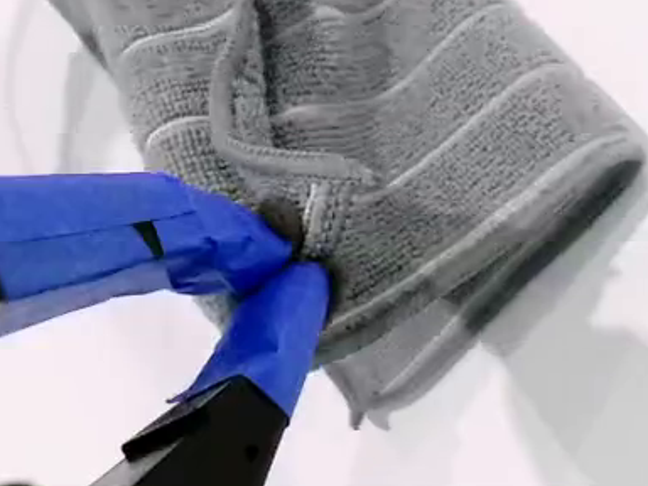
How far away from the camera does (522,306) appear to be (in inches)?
8.42

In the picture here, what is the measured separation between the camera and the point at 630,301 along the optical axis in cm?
19.4

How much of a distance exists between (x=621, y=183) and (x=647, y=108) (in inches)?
0.78

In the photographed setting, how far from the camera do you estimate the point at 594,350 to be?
201 mm

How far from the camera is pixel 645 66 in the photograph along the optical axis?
183 millimetres

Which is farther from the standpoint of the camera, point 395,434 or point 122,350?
point 122,350

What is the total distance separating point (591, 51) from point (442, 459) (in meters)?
0.128

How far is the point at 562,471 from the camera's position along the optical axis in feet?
0.692

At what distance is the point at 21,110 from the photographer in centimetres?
39.4

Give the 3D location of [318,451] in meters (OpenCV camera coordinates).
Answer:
(-0.002, 0.072, 0.271)

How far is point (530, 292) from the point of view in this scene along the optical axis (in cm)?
21.2

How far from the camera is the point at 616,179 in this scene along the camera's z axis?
0.190 metres

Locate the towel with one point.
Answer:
(341, 54)

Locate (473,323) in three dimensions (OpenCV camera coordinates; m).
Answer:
(0.043, 0.023, 0.221)

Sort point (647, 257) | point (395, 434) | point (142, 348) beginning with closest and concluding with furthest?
point (647, 257), point (395, 434), point (142, 348)

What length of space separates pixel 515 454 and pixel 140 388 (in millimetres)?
174

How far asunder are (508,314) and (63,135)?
243 millimetres

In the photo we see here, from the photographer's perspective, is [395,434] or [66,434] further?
[66,434]
